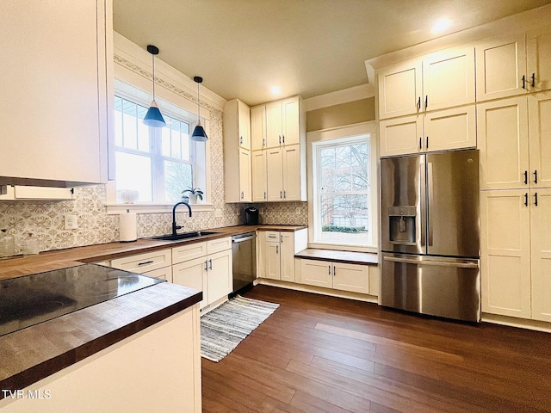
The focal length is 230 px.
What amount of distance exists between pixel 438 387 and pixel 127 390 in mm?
1837

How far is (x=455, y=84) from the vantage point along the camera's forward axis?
2338 mm

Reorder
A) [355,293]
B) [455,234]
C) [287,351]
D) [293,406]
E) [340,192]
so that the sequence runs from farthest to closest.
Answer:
1. [340,192]
2. [355,293]
3. [455,234]
4. [287,351]
5. [293,406]

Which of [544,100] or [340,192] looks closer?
[544,100]

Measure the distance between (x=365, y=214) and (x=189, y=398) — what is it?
10.4 feet

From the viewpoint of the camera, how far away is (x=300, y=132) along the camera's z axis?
3496 millimetres

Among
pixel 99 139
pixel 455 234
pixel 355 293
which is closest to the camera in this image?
pixel 99 139

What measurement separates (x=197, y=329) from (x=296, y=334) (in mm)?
1554

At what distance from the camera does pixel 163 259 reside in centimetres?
206

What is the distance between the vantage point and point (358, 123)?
336cm

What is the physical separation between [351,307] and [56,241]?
2.93 metres

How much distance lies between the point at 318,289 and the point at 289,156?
198 cm

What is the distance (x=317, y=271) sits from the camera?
310 centimetres

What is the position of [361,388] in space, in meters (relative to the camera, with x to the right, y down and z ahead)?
(0.56, 1.19, 1.51)

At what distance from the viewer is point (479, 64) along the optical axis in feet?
7.34

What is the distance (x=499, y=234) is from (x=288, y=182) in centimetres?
244

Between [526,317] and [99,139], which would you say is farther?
[526,317]

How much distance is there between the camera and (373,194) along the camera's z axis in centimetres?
336

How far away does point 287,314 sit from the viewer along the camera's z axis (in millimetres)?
2545

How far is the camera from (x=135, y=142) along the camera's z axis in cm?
259

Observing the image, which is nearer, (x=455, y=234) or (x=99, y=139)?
(x=99, y=139)

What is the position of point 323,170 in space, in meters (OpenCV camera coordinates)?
(0.79, -0.59, 3.79)

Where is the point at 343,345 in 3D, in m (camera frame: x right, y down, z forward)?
(0.58, 1.19, 1.98)
